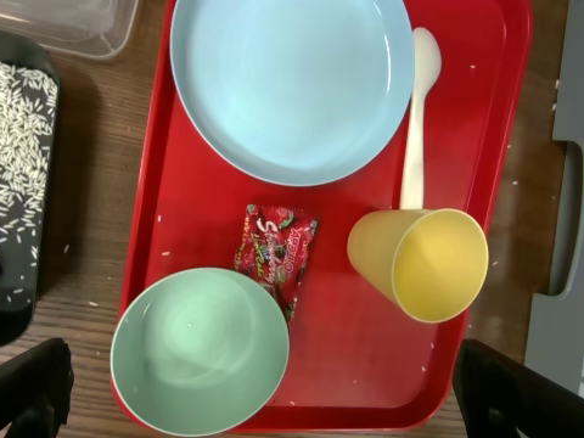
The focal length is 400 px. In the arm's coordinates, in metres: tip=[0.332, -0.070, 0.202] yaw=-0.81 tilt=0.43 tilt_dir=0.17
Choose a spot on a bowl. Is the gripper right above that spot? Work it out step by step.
Bowl: at (201, 340)
Going straight down, the gripper lands at: (195, 237)
Gap right in the image ≈ 0.004 m
Gap up in the image ≈ -0.081 m
Image right, in the arm's axes = (cos(yaw), sin(yaw)) = (cos(-0.81), sin(-0.81)) = (0.689, -0.724)
Image up, in the arm's axes = (-sin(yaw), cos(yaw)) = (0.724, 0.689)
Move = gap right × image right + gap up × image up = 0.004 × (0.689, -0.724) + (-0.081) × (0.724, 0.689) = (-0.056, -0.059) m
Goal = tip + move = (0.332, -0.070) + (-0.056, -0.059) = (0.276, -0.129) m
Length of the move = √((-0.056)² + (-0.059)²) = 0.081 m
Lined up (within 0.02 m)? 0.081 ≥ 0.02, so no
